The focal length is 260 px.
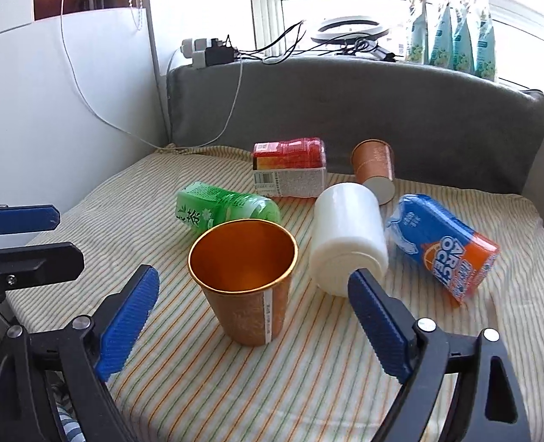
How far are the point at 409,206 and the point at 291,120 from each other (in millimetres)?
298

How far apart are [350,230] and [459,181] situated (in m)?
0.346

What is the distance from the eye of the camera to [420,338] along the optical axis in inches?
2.60

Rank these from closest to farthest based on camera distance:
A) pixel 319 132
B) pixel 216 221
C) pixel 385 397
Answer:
1. pixel 385 397
2. pixel 216 221
3. pixel 319 132

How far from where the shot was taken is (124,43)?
42.2cm

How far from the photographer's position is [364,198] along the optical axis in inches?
9.54

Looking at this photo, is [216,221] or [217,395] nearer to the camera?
[217,395]

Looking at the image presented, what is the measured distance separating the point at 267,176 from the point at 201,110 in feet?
1.001

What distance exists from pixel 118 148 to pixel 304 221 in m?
0.463

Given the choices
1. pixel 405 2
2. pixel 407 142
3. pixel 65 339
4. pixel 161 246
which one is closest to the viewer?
pixel 65 339

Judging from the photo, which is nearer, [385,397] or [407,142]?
[385,397]

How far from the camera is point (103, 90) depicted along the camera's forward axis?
0.426 meters

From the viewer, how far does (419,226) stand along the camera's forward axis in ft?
0.741

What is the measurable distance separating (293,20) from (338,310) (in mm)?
1269

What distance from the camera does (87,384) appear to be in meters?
0.042

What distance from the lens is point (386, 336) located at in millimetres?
74

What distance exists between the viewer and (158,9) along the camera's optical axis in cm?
45.3

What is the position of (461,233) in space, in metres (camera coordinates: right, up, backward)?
(0.174, -0.016, -0.193)

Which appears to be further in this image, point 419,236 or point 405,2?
point 405,2

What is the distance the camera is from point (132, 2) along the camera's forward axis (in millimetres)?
399

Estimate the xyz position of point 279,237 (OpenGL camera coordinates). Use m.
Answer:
(0.005, -0.012, -0.186)

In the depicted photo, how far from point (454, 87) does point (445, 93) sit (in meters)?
0.021

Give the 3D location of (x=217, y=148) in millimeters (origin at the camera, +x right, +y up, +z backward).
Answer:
(-115, 154, -534)
